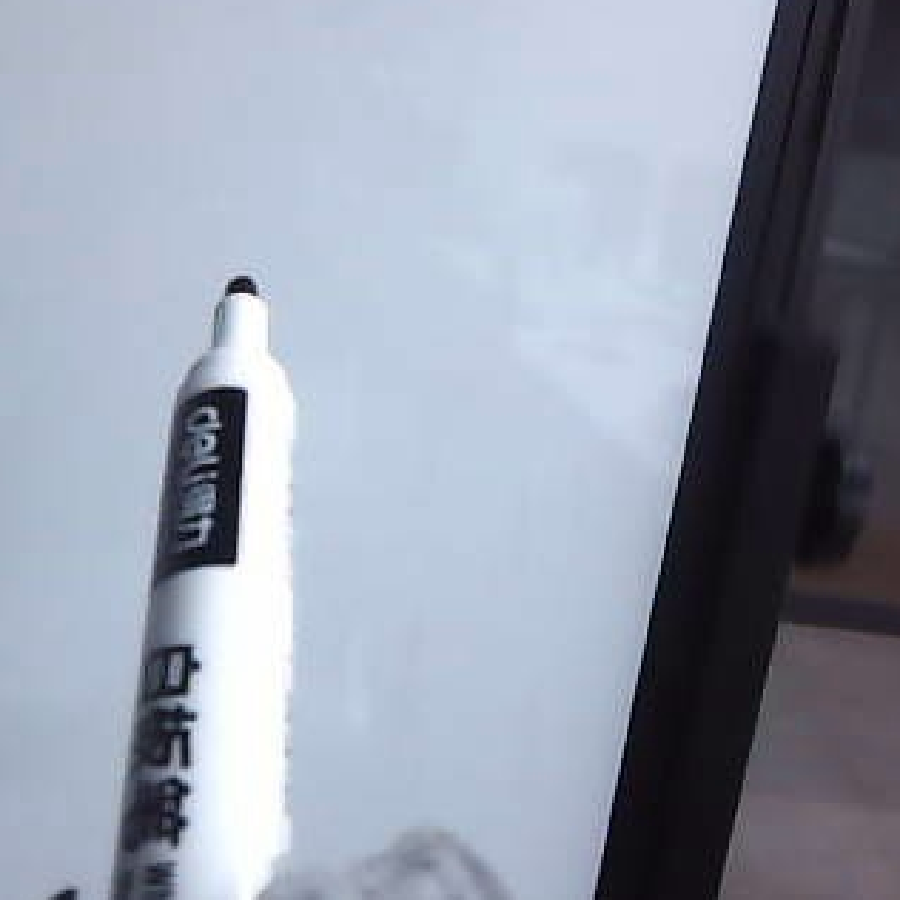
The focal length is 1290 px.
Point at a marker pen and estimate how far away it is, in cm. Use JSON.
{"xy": [200, 835], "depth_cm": 10.2}
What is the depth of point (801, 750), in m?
2.08
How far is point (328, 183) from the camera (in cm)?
39.7
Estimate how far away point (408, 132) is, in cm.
39.3
